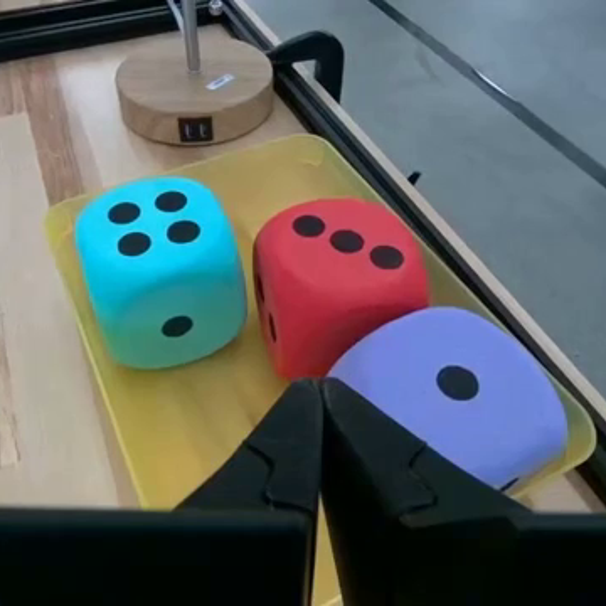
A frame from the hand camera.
(1) How far ahead of the fingertips, along the approach axis, is the cyan die?
Options: 29.7 centimeters | 16.1 centimeters
Solution: 16.1 centimeters
(2) Which side of the fingers is the cyan die on, and how far over?
Options: right 6.6 centimeters | left 6.6 centimeters
Solution: left 6.6 centimeters
